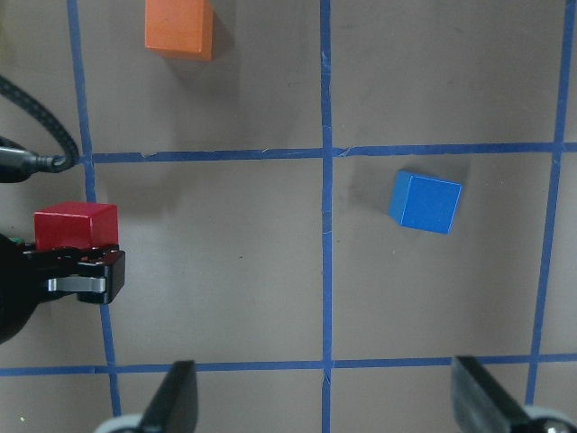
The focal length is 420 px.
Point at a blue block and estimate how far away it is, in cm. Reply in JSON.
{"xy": [424, 202], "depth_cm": 38.8}
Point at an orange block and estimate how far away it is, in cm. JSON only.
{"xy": [178, 24], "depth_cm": 35.8}
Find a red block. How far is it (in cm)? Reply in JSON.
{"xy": [77, 225], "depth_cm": 33.2}
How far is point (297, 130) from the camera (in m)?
0.42
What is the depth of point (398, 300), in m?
0.46
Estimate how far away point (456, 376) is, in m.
0.14
